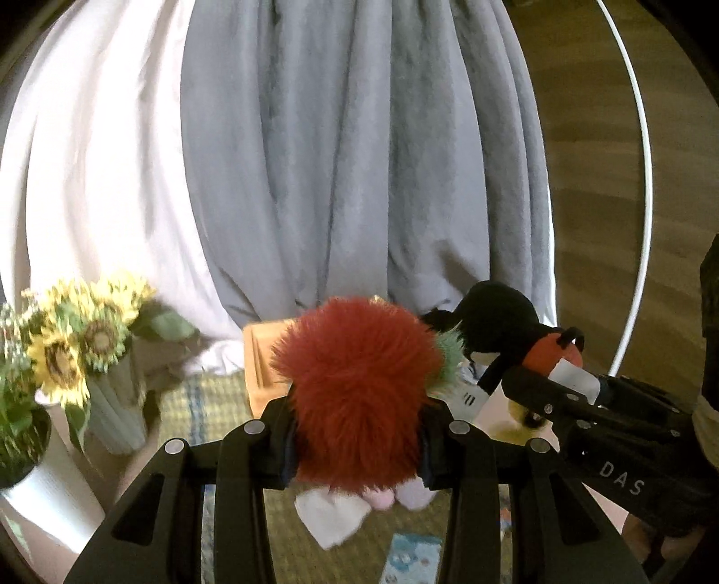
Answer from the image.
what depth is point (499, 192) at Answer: Roughly 16.3 inches
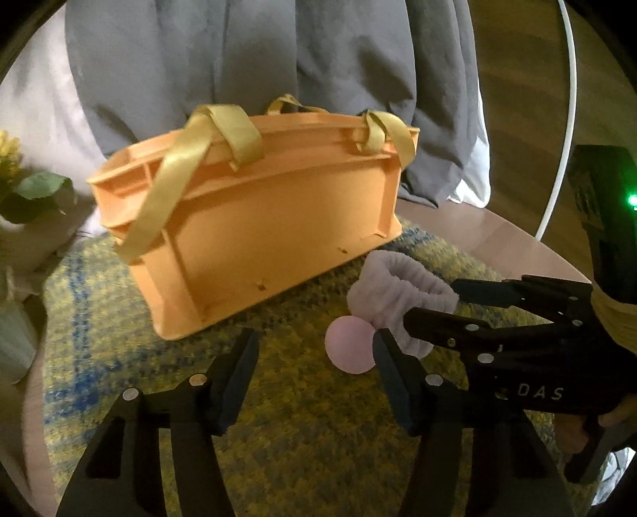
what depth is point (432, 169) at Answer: Roughly 15.1 inches
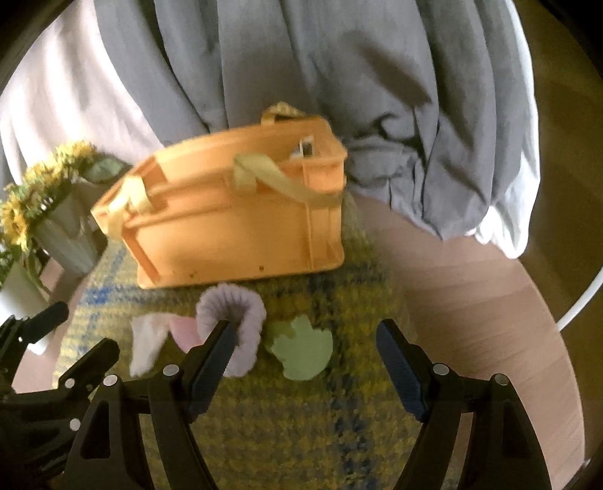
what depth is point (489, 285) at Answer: Roughly 9.5 inches
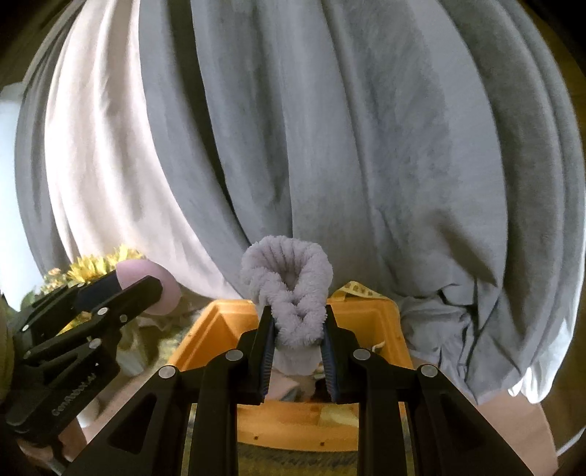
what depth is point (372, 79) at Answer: Roughly 9.2 inches
